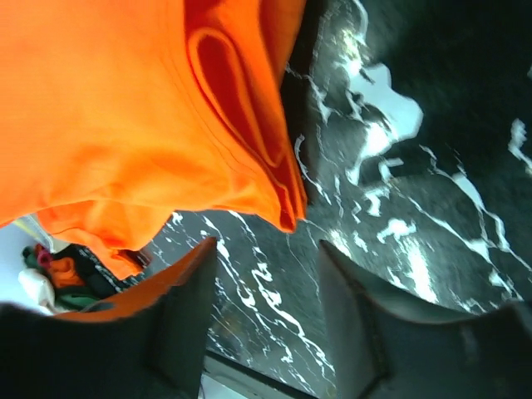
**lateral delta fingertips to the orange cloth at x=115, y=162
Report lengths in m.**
Left 0.111 m

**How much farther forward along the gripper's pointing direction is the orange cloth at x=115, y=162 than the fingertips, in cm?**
About 9.5 cm

